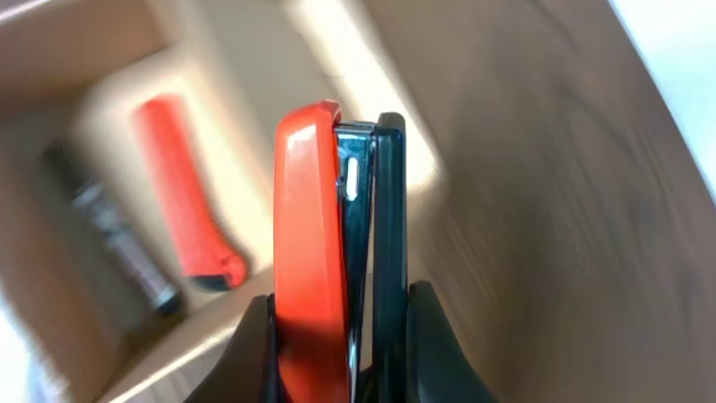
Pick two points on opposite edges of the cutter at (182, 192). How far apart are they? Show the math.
Real size ≈ 14.9 cm
Edge pixels: (145, 103), (224, 290)
Size in pixels = √((224 - 145)² + (290 - 103)²) = 203 px
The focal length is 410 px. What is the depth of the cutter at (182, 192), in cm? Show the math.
Depth = focal length · real size / size in pixels = 410 · 14.9 / 203 = 30.1 cm
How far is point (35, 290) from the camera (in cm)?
22.0
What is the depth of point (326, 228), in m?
0.072
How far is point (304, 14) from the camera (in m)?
0.332
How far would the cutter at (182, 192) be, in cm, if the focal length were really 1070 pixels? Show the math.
Depth = focal length · real size / size in pixels = 1070 · 14.9 / 203 = 78.5 cm
